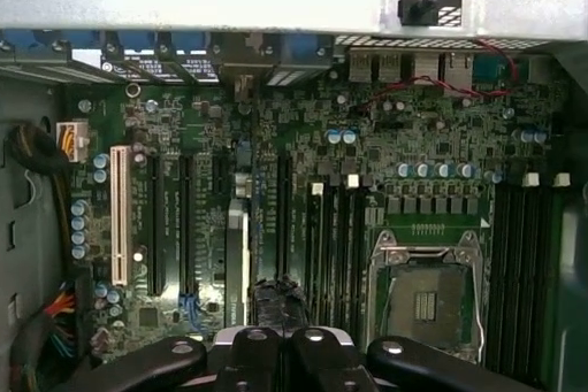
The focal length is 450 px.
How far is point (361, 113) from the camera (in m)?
0.279
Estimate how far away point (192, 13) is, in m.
0.134
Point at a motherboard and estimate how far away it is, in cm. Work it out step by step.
Pixel: (348, 184)
Opposite edges: (72, 204), (493, 207)
Size in the image = sqrt((493 - 72)^2 + (207 - 204)^2) = 421 px
True size ≈ 27.1 cm
Distance = focal length * true size / size in the image = 450 * 27.1 / 421 = 29.0 cm
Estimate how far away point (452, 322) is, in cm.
30.0
